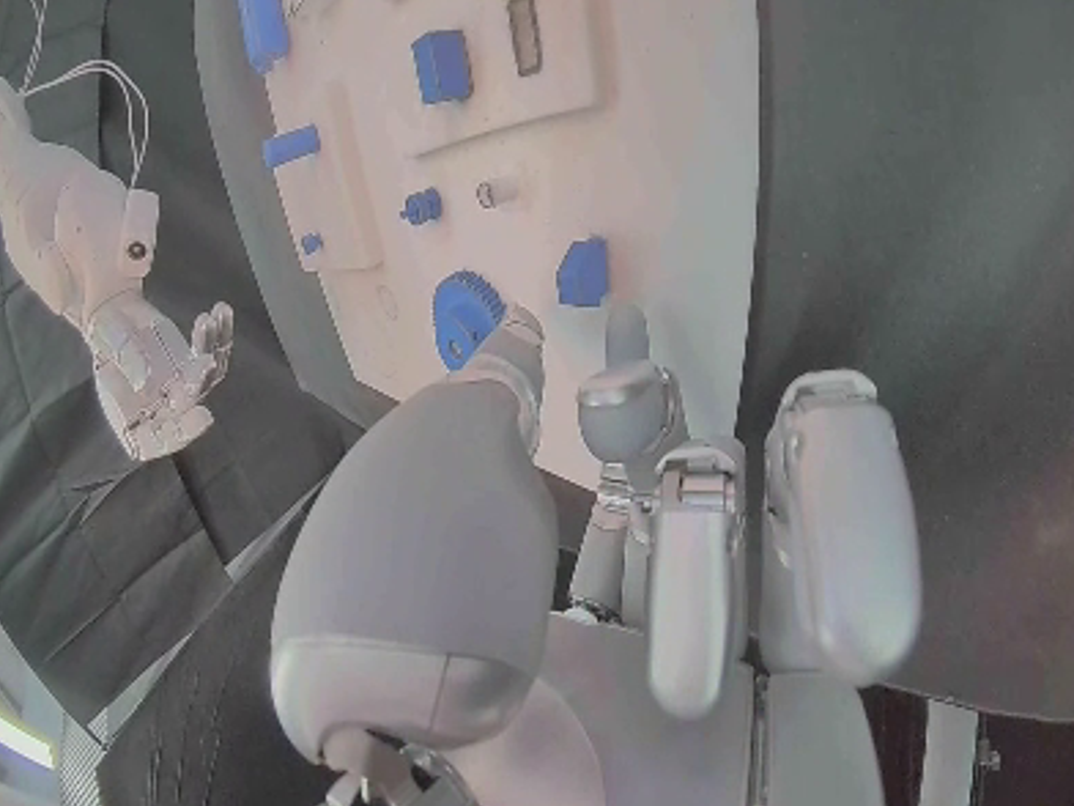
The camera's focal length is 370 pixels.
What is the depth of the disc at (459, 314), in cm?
20.4
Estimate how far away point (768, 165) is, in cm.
9.6
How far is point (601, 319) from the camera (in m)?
0.160
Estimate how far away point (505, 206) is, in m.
0.160
